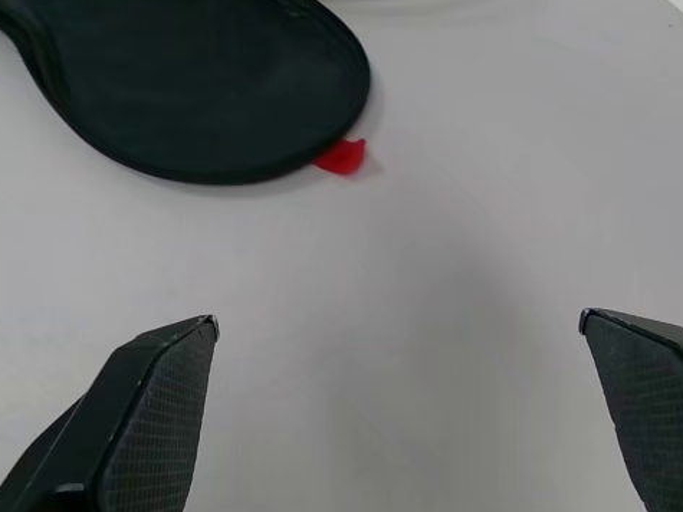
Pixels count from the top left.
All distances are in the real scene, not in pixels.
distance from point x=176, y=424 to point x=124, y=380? 13mm
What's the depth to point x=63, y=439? 62mm
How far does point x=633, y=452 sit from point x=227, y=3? 302mm
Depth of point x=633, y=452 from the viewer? 85mm
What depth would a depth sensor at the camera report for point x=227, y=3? 313mm
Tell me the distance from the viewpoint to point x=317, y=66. 298mm
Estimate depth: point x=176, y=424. 80mm
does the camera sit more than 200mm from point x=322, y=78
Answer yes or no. yes
